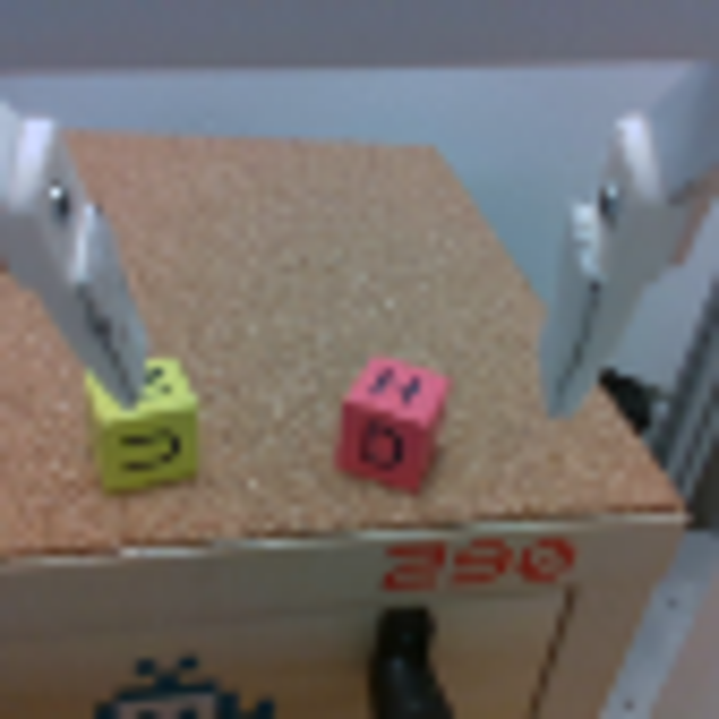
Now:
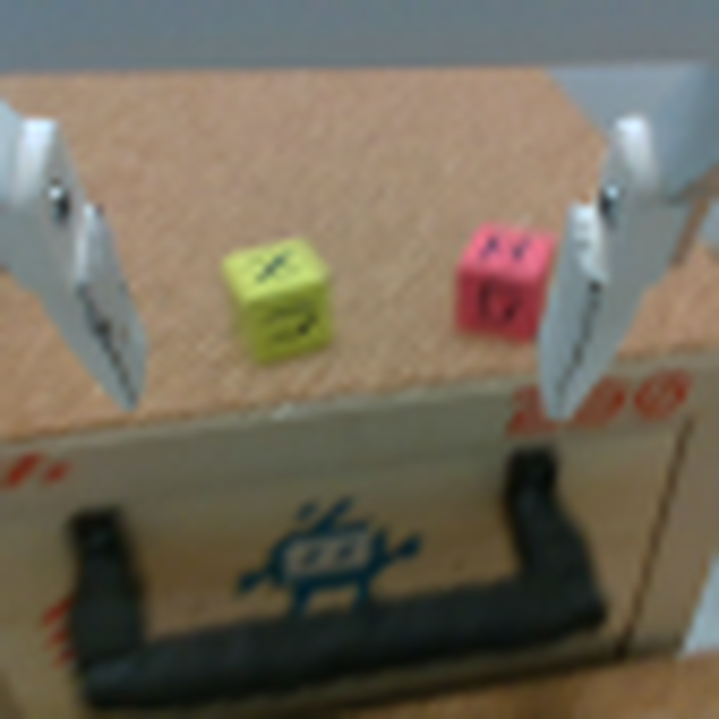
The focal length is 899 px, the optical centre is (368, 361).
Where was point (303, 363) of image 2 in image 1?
[162, 496]
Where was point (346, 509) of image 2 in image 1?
[192, 666]
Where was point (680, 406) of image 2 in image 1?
[568, 571]
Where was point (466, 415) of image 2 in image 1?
[339, 568]
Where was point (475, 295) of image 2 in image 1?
[359, 435]
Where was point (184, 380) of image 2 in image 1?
[18, 507]
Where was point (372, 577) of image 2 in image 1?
out of view
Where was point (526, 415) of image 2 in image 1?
[404, 571]
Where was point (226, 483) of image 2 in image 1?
[54, 630]
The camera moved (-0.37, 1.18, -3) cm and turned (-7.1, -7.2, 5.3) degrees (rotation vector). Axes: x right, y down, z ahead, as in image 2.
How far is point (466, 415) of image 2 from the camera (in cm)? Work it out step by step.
Same point in image 1: (339, 568)
Lens distortion: small
Without the rotation = (339, 568) rotated by (7.1, 7.2, -5.3) degrees = (466, 451)
Disparity in y = 451 - 415 = 36 px
Pixels from centre = 451 - 361 = 90 px
Depth = (focal length * move down - pixels from centre * move ahead) / disparity = (899 * 1.18 - 90 * (-3)) / 36 = (1060.82 - (-270)) / 36 = 1330.82 / 36 = 37.0 cm
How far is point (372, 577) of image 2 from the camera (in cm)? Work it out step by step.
Same point in image 1: out of view, so can't triangulate
Depth ≈ 43.9 cm
